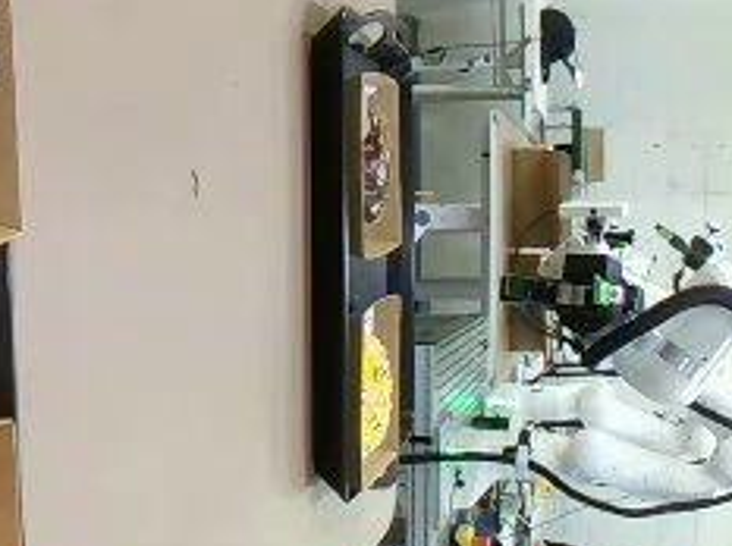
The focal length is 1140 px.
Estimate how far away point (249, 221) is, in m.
0.746
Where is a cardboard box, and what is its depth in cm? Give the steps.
Pixel: (375, 240)
Edge pixels: (378, 76), (378, 255)
Apparent size = 255 - 76 = 179 px
Real size ≈ 15.3 cm
Depth = focal length * real size / apparent size = 1140 * 15.3 / 179 = 97.4 cm
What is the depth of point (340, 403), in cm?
86.9
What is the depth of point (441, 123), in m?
2.770
